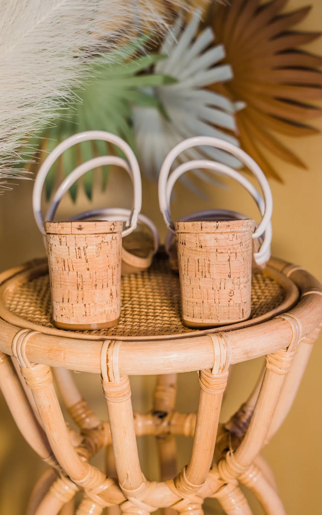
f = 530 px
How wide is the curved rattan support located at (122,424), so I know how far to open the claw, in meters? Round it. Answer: 0.02 m or so.
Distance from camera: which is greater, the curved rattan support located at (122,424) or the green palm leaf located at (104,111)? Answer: The farther one is the green palm leaf.
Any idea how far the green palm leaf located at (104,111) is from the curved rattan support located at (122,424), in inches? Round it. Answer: That's roughly 18 in.
